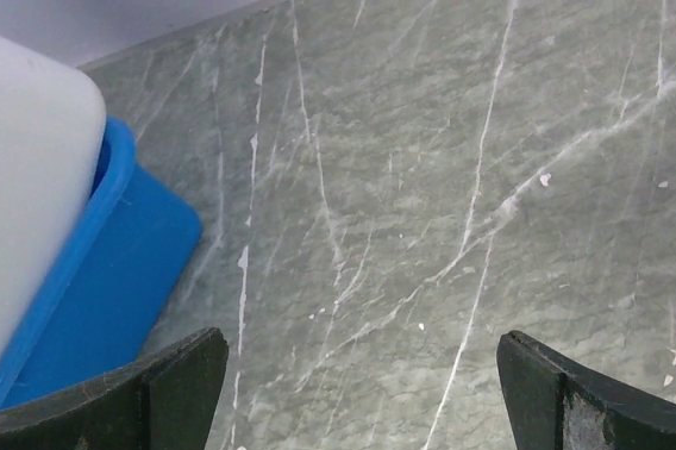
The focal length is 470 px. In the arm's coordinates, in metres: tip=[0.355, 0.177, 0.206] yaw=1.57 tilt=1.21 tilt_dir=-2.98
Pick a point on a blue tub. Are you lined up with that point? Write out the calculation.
Blue tub: pixel (102, 280)
Spot straight below the gripper: (482, 382)
Error right in the picture: about -0.268 m
Error up in the picture: about 0.075 m
Picture right, in the arm's axes = (cos(yaw), sin(yaw)) = (cos(1.57), sin(1.57)) = (0.001, 1.000)
Picture up, in the arm's axes = (-sin(yaw), cos(yaw)) = (-1.000, 0.001)
Move = error right * picture right + error up * picture up = -0.268 * (0.001, 1.000) + 0.075 * (-1.000, 0.001) = (-0.075, -0.268) m
Goal = tip + move = (0.355, 0.177) + (-0.075, -0.268) = (0.280, -0.091) m
Distance to move = sqrt((-0.075)^2 + (-0.268)^2) = 0.278 m
Lined up (within 0.02 m)? 0.278 >= 0.02, so no
